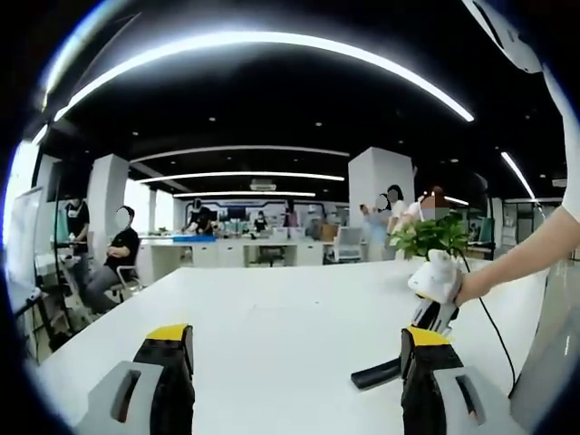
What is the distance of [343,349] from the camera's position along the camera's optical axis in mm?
341

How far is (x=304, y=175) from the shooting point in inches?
190.70

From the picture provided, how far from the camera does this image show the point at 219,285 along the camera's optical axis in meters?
0.743

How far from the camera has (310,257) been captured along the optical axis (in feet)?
9.628

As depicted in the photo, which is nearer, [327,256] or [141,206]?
[327,256]

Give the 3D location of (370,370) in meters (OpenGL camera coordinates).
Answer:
(0.121, -0.231, -0.251)

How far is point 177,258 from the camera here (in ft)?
9.942

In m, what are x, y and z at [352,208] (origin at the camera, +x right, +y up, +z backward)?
(1.123, 0.541, -3.892)

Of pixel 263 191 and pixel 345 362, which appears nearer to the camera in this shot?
pixel 345 362

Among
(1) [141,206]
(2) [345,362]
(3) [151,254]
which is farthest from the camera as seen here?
(1) [141,206]

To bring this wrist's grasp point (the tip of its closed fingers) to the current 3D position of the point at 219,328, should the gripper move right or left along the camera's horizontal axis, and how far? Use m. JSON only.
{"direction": "left", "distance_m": 0.197}

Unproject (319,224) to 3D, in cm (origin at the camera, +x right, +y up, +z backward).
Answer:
(37.2, 19.3, -356.1)

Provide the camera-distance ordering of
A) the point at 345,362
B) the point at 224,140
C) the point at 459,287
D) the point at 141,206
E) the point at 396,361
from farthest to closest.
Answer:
the point at 141,206 → the point at 224,140 → the point at 345,362 → the point at 396,361 → the point at 459,287

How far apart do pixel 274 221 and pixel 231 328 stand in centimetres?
490.5

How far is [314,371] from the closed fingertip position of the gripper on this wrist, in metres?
0.246

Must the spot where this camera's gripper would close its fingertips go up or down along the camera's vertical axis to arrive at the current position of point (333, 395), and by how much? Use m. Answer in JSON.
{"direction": "down", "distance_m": 0.195}

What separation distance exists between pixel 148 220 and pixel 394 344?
6005 millimetres

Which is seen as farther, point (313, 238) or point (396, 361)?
point (313, 238)

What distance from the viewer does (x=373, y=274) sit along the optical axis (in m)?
0.962

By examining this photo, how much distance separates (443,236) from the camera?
0.587 metres

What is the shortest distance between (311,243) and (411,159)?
9.371 feet

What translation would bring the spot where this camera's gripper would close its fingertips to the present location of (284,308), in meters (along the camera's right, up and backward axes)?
(-0.045, -0.177, -0.435)

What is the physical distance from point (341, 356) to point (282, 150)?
12.982 ft

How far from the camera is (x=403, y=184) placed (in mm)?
3174

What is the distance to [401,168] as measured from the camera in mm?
3157

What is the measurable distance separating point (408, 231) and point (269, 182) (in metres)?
4.735

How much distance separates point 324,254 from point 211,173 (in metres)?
3.537
